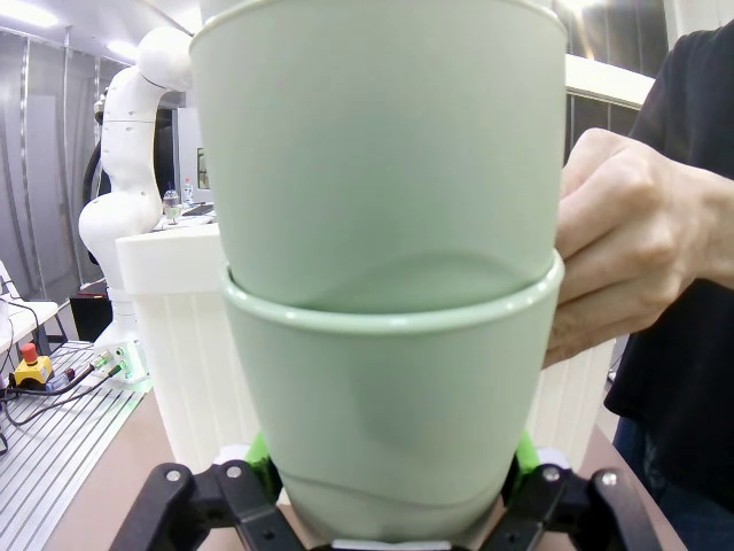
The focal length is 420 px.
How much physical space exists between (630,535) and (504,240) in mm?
69

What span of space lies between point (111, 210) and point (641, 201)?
793 mm

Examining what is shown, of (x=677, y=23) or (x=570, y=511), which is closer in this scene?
(x=570, y=511)

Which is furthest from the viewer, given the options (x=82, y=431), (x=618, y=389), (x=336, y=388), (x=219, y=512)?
(x=82, y=431)

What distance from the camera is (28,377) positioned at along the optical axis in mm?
695

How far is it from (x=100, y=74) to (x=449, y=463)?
213.02 inches

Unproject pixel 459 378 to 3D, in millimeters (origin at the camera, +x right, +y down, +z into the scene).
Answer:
(15, 15, 67)

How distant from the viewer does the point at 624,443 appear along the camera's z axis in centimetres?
50.9

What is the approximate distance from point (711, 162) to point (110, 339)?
1067mm

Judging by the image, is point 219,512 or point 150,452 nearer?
point 219,512

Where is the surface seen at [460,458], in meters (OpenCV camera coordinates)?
(0.019, 0.034, 0.078)

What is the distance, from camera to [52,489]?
1.519 feet

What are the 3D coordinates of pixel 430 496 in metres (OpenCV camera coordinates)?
(0.014, 0.045, 0.082)

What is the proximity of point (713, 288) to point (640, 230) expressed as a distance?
1.216 feet

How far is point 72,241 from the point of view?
365.6 centimetres

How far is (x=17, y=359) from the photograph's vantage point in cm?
74.7

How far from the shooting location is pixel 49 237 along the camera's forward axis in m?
3.25

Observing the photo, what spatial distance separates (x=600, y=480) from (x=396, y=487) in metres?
0.05

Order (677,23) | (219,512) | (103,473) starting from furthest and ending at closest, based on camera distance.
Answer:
(677,23)
(103,473)
(219,512)

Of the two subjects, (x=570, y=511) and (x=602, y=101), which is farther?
(x=602, y=101)

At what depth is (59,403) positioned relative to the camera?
2.224ft

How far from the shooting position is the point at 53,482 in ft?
1.56

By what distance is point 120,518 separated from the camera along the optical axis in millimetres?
309
